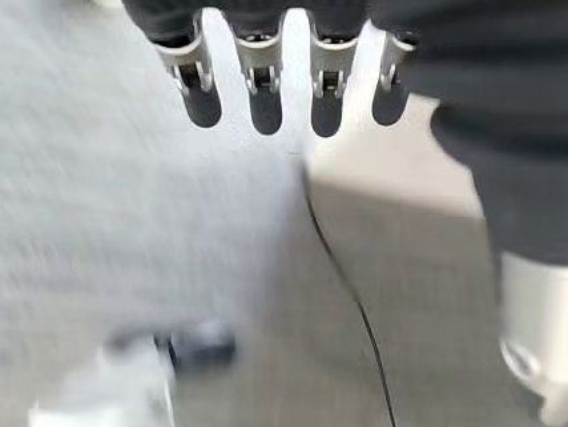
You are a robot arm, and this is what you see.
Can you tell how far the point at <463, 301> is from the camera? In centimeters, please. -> 77.1 cm.
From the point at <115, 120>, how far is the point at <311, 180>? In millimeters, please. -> 328 mm.
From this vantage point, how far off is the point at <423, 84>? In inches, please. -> 2.7 in.
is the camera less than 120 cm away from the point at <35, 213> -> Yep.
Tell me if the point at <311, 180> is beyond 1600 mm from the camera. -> Nope.
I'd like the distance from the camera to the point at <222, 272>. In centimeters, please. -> 68.9 cm.
